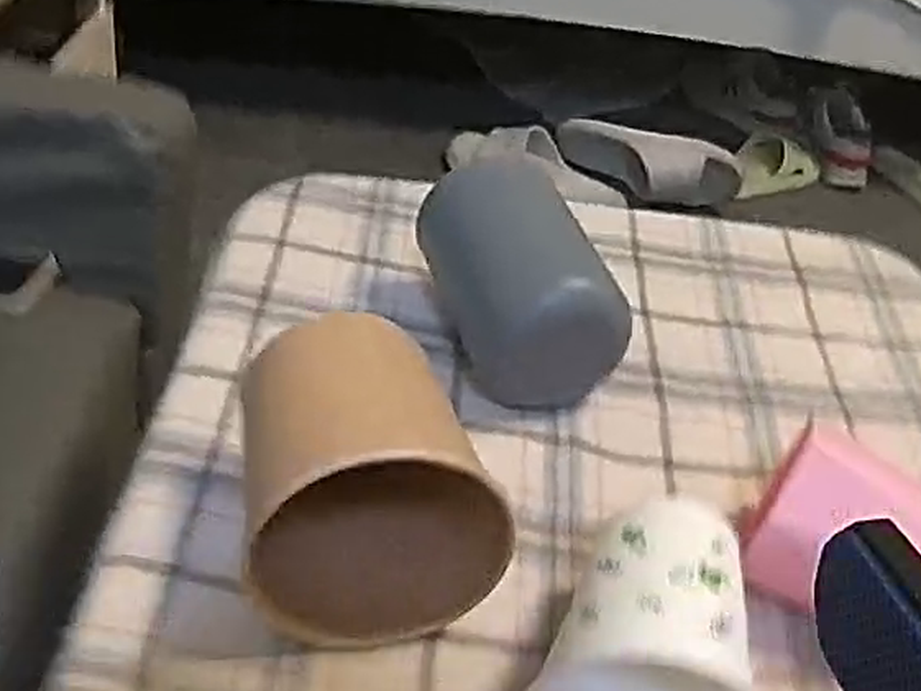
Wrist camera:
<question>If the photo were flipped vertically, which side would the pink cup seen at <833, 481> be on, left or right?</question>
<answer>right</answer>
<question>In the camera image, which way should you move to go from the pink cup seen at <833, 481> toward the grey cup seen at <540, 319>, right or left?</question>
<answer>left</answer>
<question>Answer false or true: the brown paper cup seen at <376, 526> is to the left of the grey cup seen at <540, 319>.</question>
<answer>true</answer>
